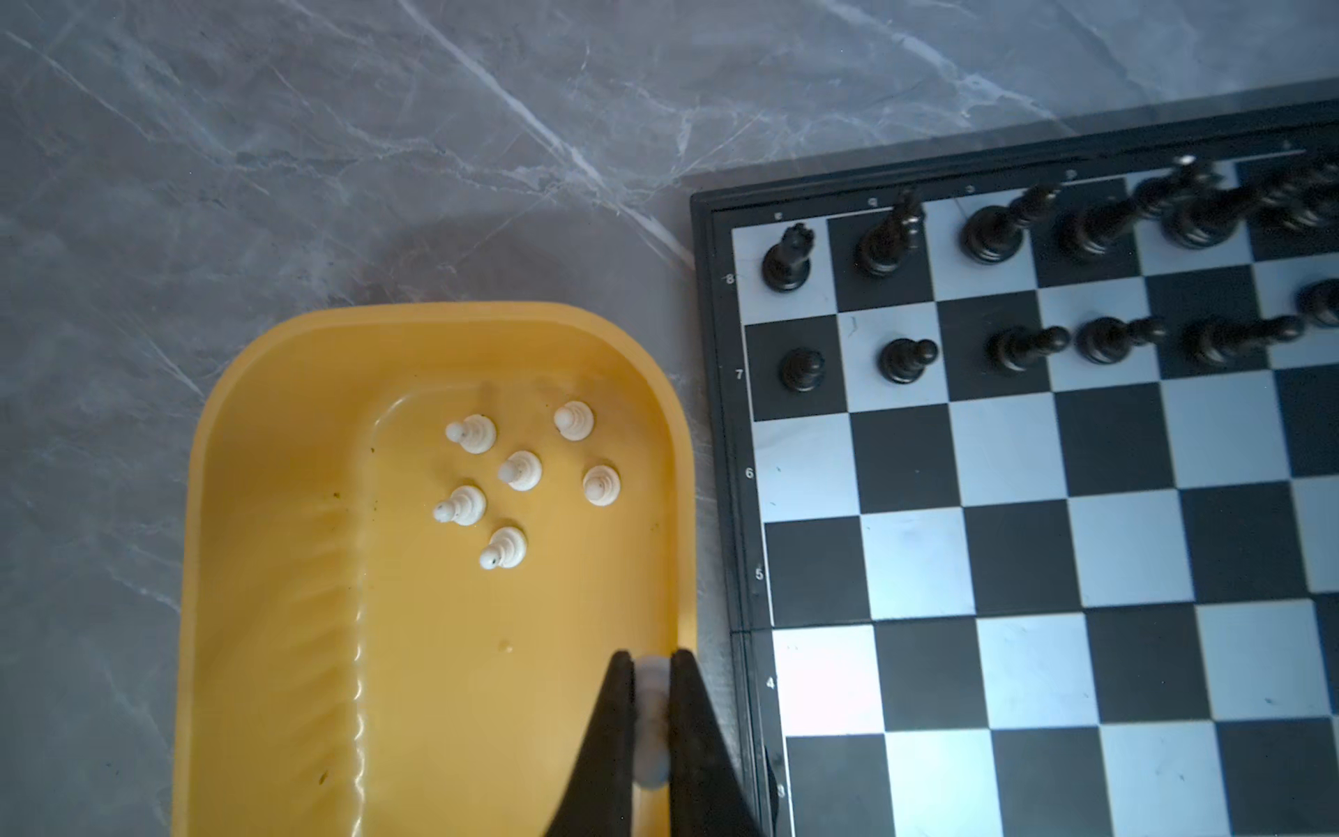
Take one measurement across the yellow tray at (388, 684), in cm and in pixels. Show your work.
Real size ≈ 16.3 cm
Edge pixels: (184, 570), (694, 570)
Apparent size = 694 − 184 = 510 px
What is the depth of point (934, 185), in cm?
17.8
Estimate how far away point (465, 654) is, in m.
0.202
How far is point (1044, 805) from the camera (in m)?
0.162
